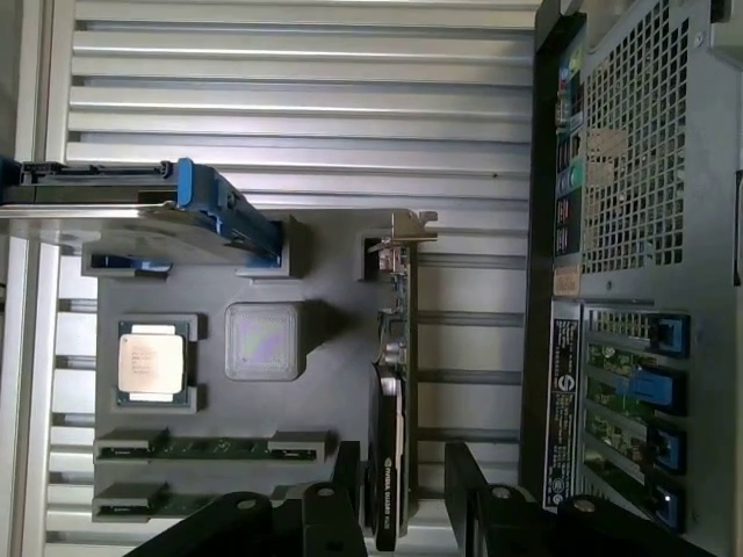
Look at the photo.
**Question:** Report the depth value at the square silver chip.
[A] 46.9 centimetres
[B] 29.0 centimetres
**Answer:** [B] 29.0 centimetres

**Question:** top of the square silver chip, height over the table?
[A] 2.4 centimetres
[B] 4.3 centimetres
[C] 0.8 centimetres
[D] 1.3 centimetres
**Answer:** [A] 2.4 centimetres

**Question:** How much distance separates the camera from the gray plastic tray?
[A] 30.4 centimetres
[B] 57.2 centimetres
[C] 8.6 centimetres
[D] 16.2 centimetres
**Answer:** [A] 30.4 centimetres

